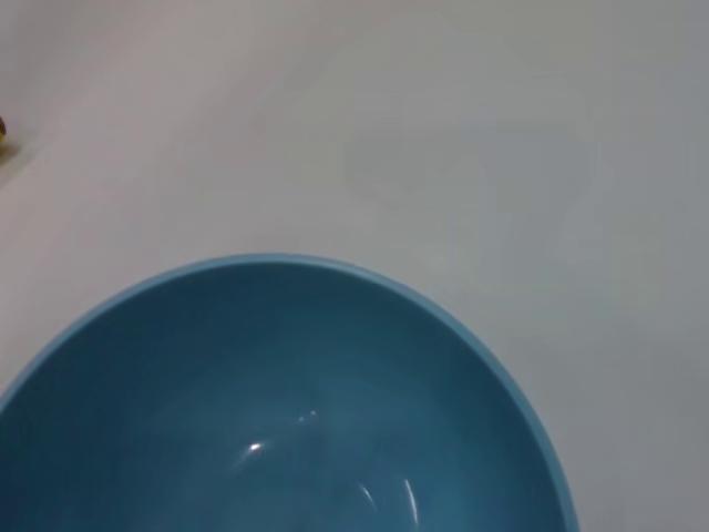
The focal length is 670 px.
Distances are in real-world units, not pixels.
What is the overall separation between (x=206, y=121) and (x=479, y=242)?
0.541 feet

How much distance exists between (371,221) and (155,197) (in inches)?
4.35

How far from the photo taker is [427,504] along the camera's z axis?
0.219 m

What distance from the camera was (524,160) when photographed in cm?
30.3

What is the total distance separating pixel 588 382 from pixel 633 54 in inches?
6.99

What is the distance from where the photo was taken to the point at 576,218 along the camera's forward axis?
28.0 centimetres

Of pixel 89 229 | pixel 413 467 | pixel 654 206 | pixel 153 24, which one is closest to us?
pixel 413 467

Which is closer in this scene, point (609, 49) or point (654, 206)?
point (654, 206)

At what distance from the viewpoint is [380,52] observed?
36.3 cm

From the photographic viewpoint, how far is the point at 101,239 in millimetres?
319

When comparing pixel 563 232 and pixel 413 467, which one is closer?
pixel 413 467

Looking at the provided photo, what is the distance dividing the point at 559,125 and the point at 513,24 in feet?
0.258

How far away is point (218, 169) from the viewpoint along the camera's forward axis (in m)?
0.334

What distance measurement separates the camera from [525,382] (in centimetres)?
24.3

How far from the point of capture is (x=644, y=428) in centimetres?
22.8

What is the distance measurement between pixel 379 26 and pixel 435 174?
11.8 centimetres

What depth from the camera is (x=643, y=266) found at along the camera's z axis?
0.262m

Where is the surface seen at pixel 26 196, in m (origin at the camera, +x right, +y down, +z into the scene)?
(-0.171, -0.036, 0.345)

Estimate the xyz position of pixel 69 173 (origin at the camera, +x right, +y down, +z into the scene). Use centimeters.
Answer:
(-15.2, -4.9, 35.0)

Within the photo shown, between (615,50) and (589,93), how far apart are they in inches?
1.29

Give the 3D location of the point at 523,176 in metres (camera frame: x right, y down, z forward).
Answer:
(0.071, -0.040, 0.298)

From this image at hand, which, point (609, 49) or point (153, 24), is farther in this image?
point (153, 24)

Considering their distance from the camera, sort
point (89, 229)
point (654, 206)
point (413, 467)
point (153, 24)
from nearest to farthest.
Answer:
point (413, 467) → point (654, 206) → point (89, 229) → point (153, 24)
